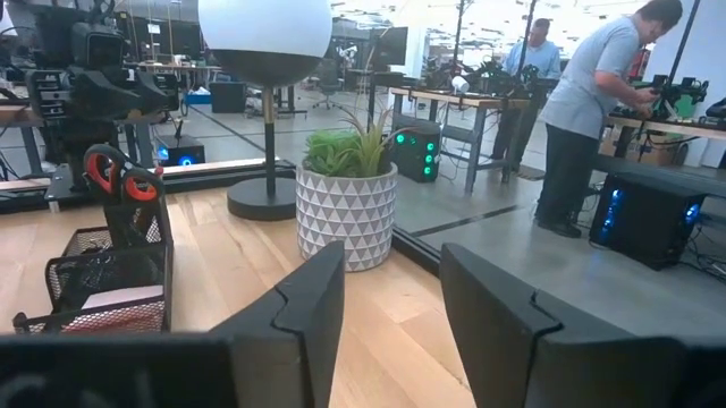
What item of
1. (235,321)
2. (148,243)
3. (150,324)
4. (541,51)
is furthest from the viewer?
(541,51)

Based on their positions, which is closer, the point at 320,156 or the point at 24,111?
the point at 320,156

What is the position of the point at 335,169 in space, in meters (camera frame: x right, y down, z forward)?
(-0.030, -0.039, 0.435)

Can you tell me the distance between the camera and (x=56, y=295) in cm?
37.0

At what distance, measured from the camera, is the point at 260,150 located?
11.725 feet

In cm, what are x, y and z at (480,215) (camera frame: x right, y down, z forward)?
(95.8, 10.8, 294.0)

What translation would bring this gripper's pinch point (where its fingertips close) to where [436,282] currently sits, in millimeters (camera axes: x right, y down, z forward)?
(83, 81, 346)

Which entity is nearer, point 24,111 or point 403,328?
point 403,328

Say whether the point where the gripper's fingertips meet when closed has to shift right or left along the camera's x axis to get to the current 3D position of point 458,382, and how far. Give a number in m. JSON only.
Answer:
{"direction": "right", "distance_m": 0.073}

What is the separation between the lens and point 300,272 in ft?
0.265

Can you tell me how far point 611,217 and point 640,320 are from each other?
0.925 metres

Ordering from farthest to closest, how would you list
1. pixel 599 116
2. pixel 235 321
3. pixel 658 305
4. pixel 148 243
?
pixel 599 116 > pixel 658 305 > pixel 148 243 > pixel 235 321

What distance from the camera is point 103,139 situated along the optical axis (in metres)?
0.590

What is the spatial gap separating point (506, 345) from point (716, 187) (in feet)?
10.026

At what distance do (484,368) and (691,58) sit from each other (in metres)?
3.946

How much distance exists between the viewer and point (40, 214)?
0.580 m

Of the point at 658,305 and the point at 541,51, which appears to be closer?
the point at 658,305

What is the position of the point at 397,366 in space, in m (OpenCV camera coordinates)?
(0.033, 0.145, 0.324)

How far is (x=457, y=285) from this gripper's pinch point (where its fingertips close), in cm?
2.3

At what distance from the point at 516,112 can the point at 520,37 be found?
2.498 ft

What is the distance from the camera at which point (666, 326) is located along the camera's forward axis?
1.730 metres

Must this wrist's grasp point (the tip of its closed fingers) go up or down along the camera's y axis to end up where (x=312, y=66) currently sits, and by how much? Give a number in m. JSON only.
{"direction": "up", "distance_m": 0.229}

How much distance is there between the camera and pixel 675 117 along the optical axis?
8.390 feet

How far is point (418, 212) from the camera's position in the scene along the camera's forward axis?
116.68 inches

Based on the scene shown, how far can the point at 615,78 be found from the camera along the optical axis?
2.001 meters

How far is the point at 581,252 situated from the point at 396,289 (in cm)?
245.8

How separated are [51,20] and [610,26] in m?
2.482
